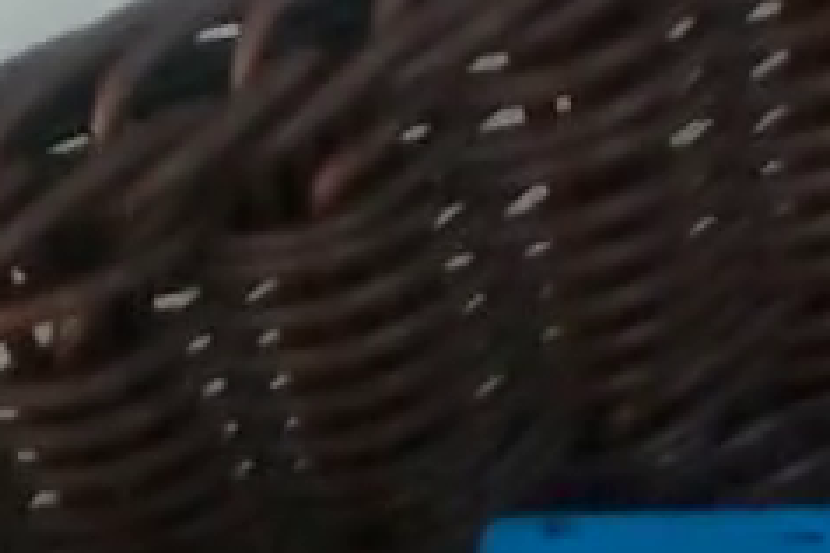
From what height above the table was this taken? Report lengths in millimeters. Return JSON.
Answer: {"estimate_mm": 213}
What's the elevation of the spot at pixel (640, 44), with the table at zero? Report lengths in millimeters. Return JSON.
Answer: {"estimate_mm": 61}
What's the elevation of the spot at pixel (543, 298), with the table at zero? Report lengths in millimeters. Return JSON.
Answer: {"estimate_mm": 38}
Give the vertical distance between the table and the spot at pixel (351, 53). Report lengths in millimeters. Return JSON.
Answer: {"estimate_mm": 69}
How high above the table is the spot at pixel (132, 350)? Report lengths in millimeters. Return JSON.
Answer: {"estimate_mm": 52}
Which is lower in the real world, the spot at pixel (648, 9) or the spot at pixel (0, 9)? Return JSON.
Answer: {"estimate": "spot at pixel (0, 9)"}
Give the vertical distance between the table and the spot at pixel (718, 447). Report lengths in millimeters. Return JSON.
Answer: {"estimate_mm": 15}
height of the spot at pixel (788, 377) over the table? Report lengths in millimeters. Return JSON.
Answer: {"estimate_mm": 17}
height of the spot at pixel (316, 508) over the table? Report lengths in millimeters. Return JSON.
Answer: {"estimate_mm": 24}
